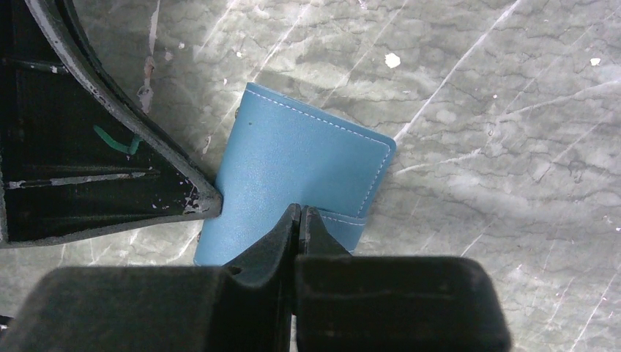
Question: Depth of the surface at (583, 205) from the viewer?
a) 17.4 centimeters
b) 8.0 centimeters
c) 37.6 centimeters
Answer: a

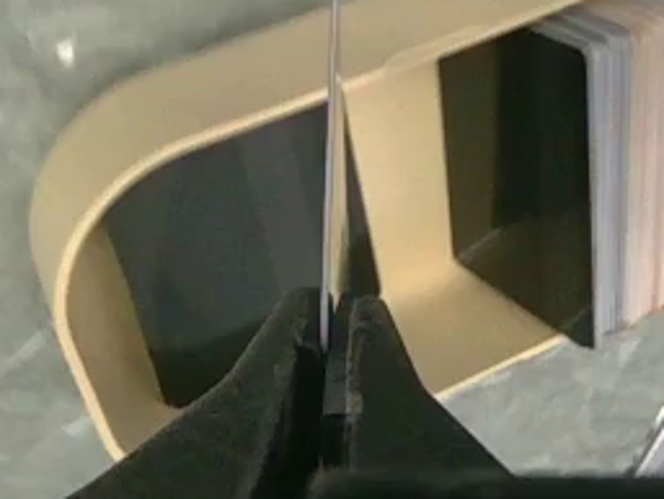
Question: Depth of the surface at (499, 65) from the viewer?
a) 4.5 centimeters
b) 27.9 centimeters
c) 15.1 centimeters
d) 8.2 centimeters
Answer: b

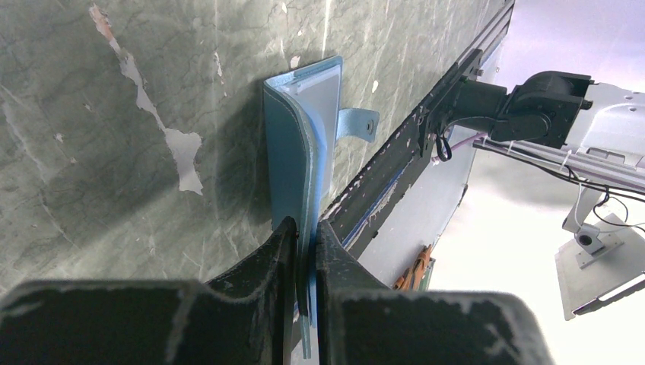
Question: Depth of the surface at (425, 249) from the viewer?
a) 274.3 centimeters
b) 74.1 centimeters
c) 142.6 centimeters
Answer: b

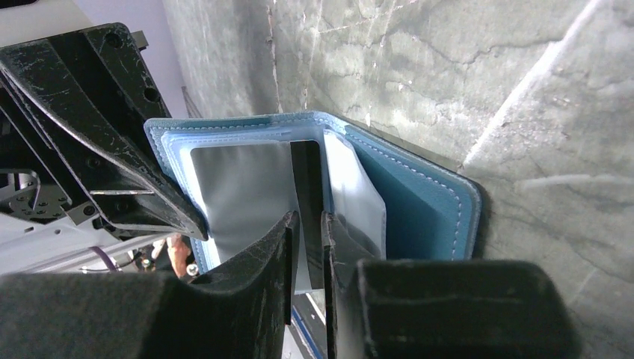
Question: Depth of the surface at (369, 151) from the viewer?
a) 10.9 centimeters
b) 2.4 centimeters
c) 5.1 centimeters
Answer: a

